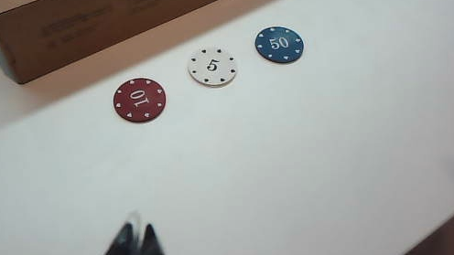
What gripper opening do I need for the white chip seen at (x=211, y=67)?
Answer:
approx. 1.5in
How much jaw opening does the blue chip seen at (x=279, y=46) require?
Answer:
approx. 1.6in
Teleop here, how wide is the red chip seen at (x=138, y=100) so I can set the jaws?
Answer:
approx. 1.5in
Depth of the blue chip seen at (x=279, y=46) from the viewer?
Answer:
approx. 13.1in
